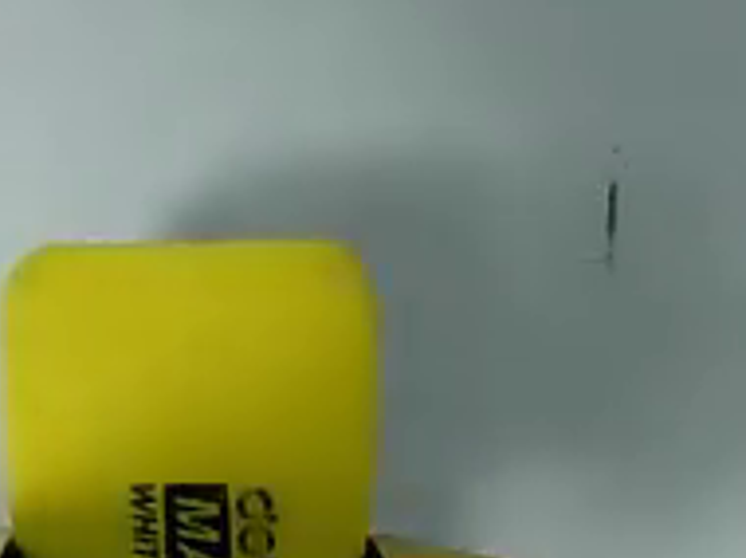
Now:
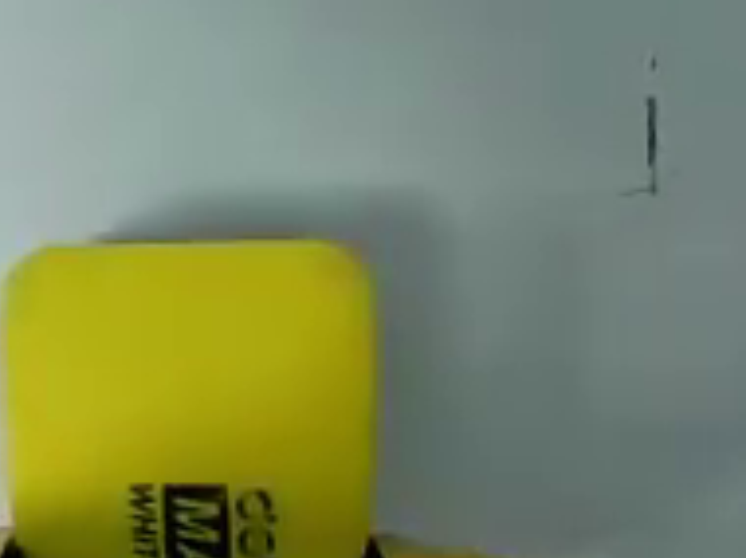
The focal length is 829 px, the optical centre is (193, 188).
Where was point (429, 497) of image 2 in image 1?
[418, 506]
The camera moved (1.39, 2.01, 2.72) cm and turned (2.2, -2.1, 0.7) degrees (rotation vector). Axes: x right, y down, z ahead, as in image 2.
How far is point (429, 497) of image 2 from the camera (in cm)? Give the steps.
Same point in image 1: (418, 506)
Lens distortion: too large to triangulate
Estimated depth ≈ 12.5 cm
